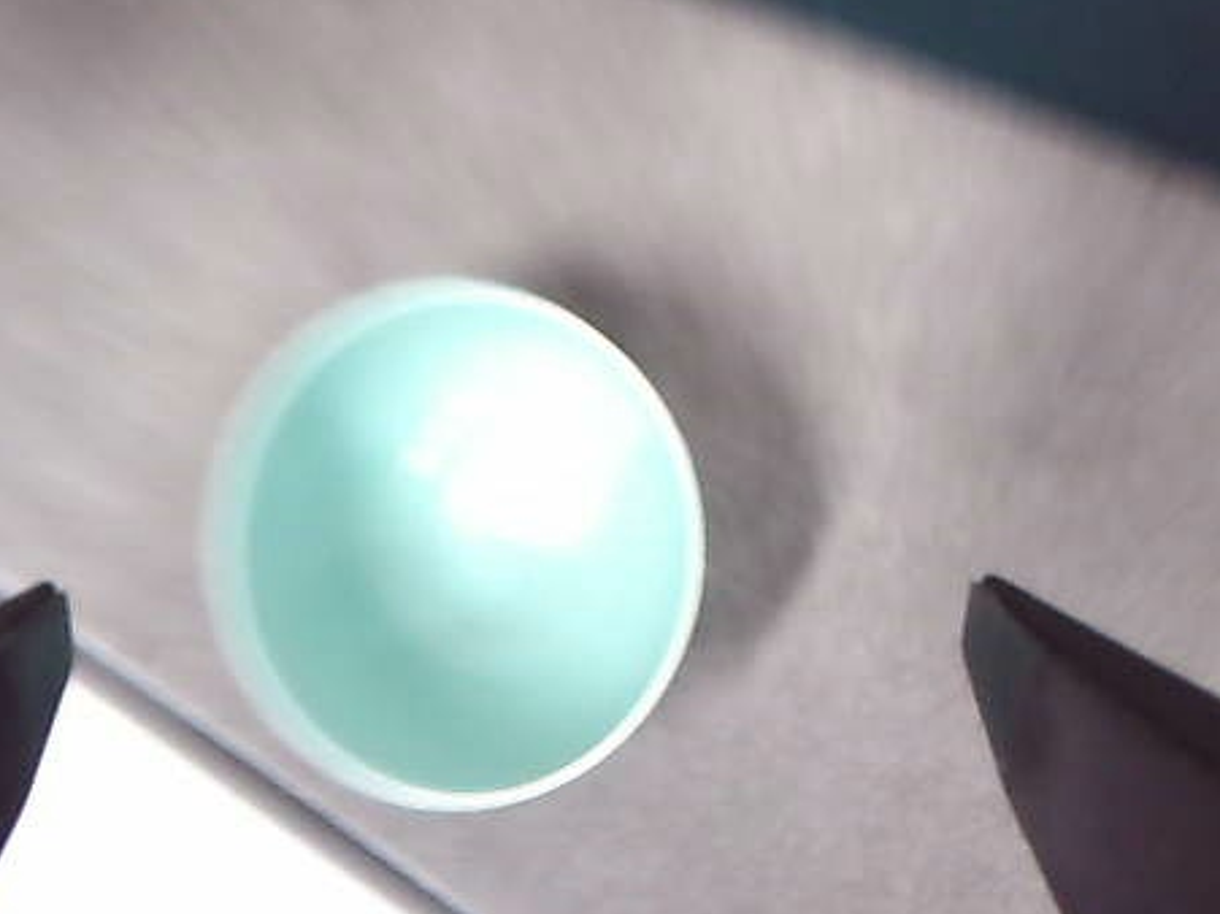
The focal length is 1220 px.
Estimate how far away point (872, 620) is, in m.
0.306
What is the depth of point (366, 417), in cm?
32.5
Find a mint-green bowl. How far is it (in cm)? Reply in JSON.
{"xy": [455, 531], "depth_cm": 33.7}
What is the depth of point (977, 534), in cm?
30.2
